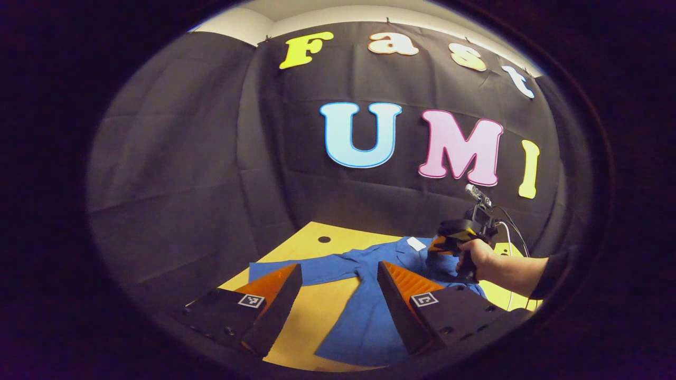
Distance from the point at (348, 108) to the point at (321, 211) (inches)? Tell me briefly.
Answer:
The point at (321, 211) and the point at (348, 108) are 20.1 in apart.
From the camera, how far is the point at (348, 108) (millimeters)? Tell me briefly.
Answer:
In this image, the depth of the point at (348, 108) is roughly 582 mm.
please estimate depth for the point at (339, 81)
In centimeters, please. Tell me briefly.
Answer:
From the viewpoint of this photo, the point at (339, 81) is 55.6 cm away.
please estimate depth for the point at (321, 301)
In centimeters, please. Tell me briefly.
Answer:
The point at (321, 301) has a depth from the camera of 30.6 cm.
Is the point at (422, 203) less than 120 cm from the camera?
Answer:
Yes
